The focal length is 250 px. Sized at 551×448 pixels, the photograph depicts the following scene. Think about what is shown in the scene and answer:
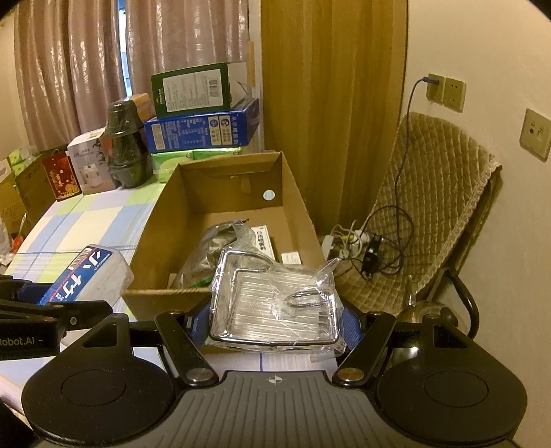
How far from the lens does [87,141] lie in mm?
566

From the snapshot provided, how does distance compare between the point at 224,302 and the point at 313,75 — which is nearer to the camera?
the point at 224,302

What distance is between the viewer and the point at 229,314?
119 millimetres

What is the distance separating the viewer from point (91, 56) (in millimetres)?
1019

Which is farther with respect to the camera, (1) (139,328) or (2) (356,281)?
(2) (356,281)

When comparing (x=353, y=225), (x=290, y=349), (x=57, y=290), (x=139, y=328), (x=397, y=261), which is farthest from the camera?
(x=353, y=225)

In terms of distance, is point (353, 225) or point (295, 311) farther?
point (353, 225)

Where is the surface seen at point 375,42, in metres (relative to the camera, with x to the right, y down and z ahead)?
(0.334, -0.648, 0.621)

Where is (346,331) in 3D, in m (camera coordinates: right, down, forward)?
(0.033, 0.042, 0.109)

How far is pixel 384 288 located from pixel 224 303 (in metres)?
0.777

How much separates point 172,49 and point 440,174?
155.9 centimetres

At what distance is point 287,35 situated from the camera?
600mm

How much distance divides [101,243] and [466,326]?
88.6cm

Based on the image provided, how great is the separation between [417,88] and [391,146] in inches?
10.56

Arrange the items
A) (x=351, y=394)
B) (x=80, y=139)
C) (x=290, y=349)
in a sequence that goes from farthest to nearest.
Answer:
(x=80, y=139), (x=290, y=349), (x=351, y=394)

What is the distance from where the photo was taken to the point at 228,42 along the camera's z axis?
1198 mm

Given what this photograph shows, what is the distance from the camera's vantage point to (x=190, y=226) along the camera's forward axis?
20.38 inches

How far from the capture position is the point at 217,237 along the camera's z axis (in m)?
0.369

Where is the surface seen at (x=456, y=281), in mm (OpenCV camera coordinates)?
(361, 84, 414)

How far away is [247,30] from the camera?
43.98 inches

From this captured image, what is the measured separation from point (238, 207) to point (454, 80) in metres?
0.687

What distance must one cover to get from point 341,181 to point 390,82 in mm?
428

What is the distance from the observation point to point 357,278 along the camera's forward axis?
0.825 metres
